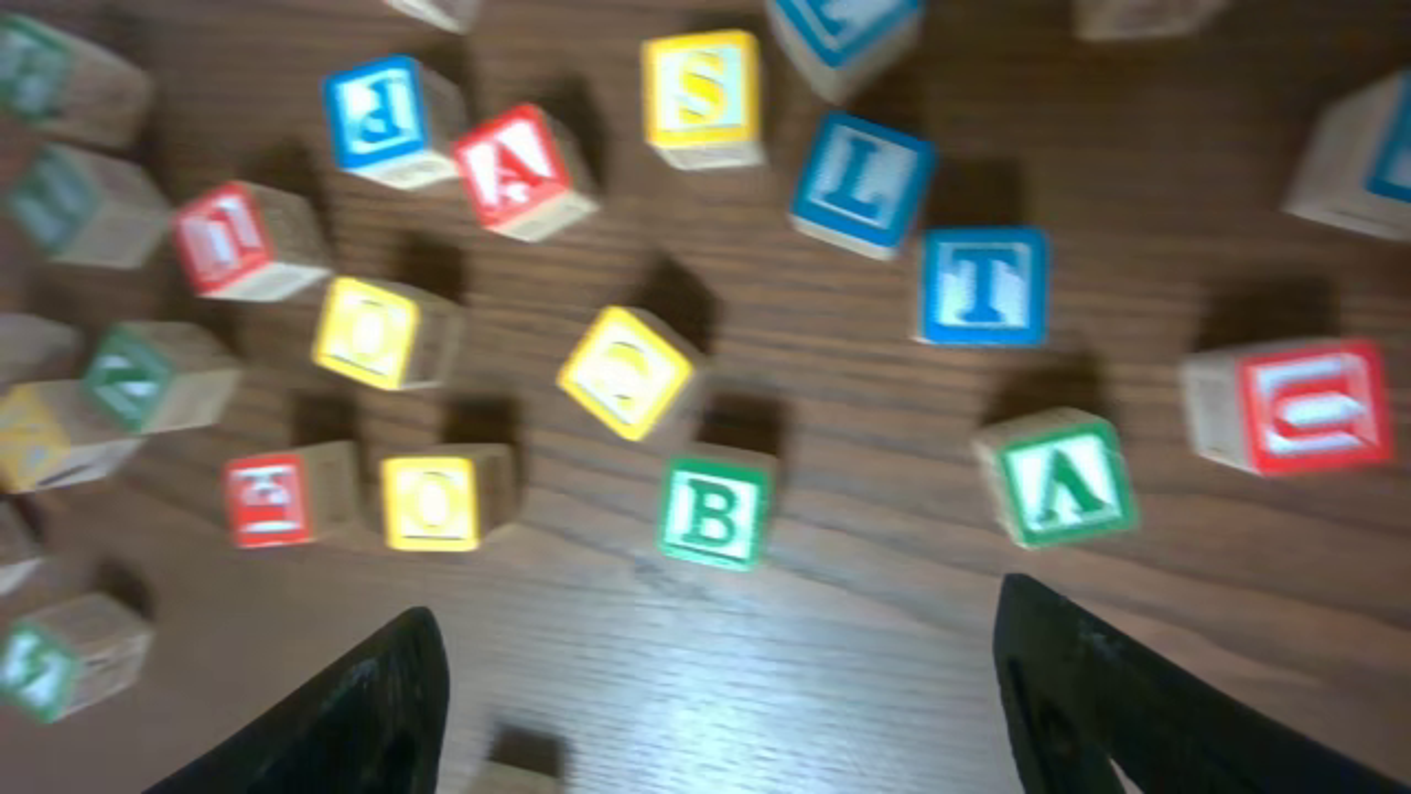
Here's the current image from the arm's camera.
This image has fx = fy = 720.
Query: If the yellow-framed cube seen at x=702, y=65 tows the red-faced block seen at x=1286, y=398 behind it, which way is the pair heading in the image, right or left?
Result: left
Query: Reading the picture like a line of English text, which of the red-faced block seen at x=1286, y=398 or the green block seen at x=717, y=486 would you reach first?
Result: the green block
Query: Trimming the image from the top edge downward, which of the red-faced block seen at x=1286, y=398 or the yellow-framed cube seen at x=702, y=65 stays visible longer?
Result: the red-faced block
